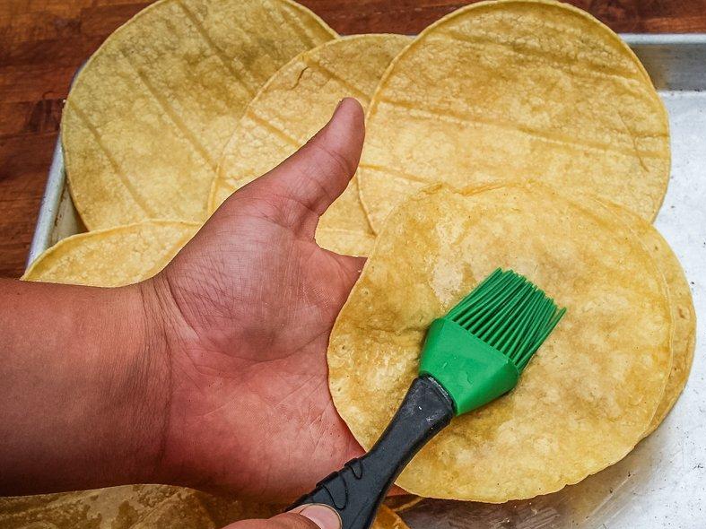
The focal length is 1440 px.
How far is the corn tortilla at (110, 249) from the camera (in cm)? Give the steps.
Opposite edges: (26, 269), (191, 238)
Physical size ≈ 7.9 cm
Apparent size = √((191 − 26)² + (269 − 238)²) = 168 px
Depth = focal length × physical size ÷ apparent size = 1440 × 7.9 ÷ 168 = 67.7 cm
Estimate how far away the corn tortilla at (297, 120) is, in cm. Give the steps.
Opposite edges: (372, 33), (333, 251)
Physical size ≈ 10.8 cm
Apparent size = √((372 − 333)² + (251 − 33)²) = 221 px
Depth = focal length × physical size ÷ apparent size = 1440 × 10.8 ÷ 221 = 70.4 cm
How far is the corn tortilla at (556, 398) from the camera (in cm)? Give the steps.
Opposite edges: (327, 349), (672, 349)
Physical size ≈ 15.1 cm
Apparent size = 672 − 327 = 345 px
Depth = focal length × physical size ÷ apparent size = 1440 × 15.1 ÷ 345 = 63.0 cm
